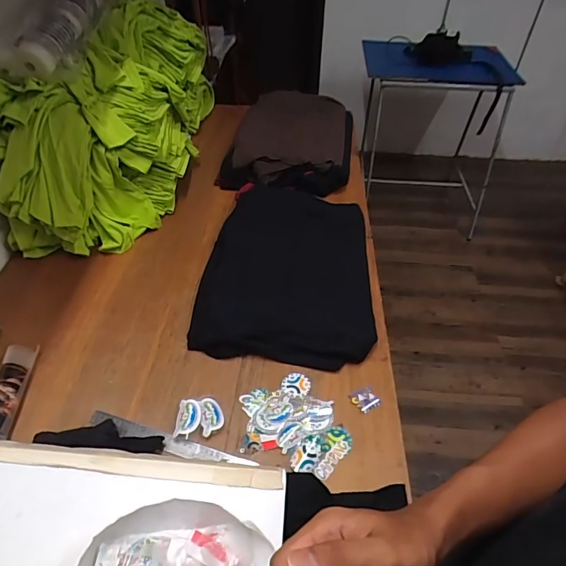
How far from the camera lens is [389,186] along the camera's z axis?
2.52 metres

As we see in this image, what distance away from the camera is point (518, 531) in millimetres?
341

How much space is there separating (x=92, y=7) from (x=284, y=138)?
596 millimetres

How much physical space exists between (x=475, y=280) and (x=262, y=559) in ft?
6.79

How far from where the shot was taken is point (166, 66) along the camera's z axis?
122.3cm

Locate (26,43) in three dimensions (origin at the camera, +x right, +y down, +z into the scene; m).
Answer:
(-0.539, -0.503, 0.881)

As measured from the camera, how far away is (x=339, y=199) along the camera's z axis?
1.23 meters

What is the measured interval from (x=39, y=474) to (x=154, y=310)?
44.8 cm

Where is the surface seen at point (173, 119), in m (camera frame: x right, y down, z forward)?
(-0.310, -0.464, 1.188)

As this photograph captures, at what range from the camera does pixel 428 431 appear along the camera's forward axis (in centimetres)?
158.8

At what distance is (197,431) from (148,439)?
0.273 feet

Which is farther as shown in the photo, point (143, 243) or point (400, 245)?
point (400, 245)

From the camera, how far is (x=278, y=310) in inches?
34.59

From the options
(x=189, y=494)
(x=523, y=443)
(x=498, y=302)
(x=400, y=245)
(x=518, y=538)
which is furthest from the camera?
(x=400, y=245)

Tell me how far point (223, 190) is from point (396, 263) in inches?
51.74

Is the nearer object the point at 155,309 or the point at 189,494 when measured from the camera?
the point at 189,494

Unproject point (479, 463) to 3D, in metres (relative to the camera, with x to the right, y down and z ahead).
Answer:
(0.172, 0.158, 0.366)

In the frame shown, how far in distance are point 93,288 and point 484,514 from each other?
0.87m

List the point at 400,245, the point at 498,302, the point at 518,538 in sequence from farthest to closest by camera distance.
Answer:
1. the point at 400,245
2. the point at 498,302
3. the point at 518,538

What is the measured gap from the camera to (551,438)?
379 mm

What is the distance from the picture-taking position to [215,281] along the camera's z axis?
3.099 ft

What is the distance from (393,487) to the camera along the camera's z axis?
0.67m
